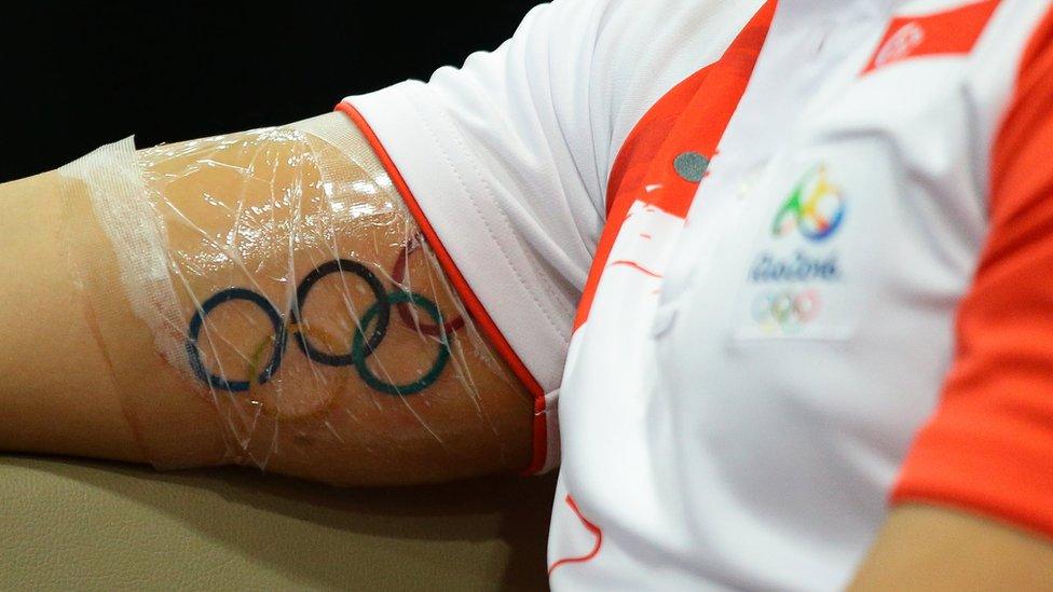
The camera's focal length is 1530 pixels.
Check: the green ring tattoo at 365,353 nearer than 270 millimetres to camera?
no
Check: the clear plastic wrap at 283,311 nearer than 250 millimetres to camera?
no
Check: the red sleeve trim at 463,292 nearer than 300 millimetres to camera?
no
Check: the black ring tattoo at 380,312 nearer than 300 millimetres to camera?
no
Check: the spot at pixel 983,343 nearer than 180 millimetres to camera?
no
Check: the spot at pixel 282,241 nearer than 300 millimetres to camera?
no
